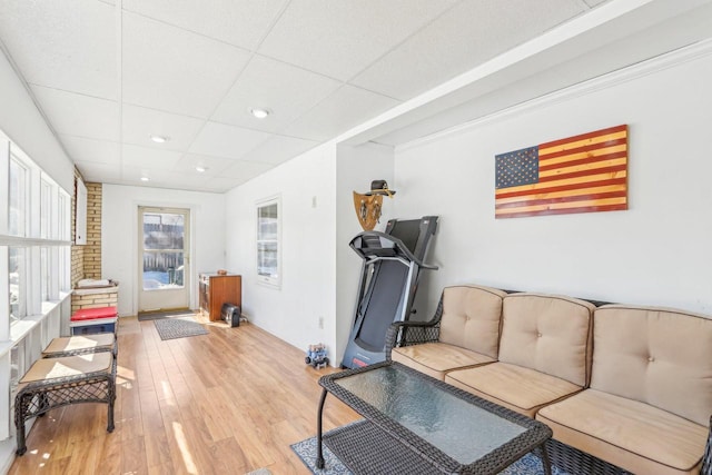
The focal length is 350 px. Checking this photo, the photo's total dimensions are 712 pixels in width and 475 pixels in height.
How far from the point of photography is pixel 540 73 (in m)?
2.22

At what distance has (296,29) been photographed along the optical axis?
1769mm

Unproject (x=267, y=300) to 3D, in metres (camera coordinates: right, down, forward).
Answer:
(-1.27, 0.91, 5.08)

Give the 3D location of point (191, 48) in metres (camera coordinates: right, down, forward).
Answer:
(-0.89, -1.02, 1.91)

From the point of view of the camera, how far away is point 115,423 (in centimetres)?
251

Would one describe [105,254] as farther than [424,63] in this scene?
Yes

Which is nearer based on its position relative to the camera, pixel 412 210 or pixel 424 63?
pixel 424 63

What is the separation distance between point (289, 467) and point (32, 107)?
2.99m

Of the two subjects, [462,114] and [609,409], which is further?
[462,114]

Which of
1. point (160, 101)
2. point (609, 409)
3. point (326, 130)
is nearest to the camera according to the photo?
point (609, 409)

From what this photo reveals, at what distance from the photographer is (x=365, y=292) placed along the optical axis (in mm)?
3662

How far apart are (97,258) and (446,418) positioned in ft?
20.8

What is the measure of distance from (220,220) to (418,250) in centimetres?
496

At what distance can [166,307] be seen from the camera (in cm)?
662

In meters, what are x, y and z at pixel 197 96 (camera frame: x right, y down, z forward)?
(-1.13, -1.01, 2.51)

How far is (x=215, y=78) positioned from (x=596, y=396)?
2917 millimetres

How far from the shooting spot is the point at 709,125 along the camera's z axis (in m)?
1.88

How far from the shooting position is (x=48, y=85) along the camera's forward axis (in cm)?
232

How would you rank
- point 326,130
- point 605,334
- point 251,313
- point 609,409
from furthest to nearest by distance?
1. point 251,313
2. point 326,130
3. point 605,334
4. point 609,409

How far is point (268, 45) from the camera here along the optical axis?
1.89 m

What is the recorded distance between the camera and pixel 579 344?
2.14 metres

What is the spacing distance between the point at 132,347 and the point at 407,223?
3.65 metres

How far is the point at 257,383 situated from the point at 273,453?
1.15 metres
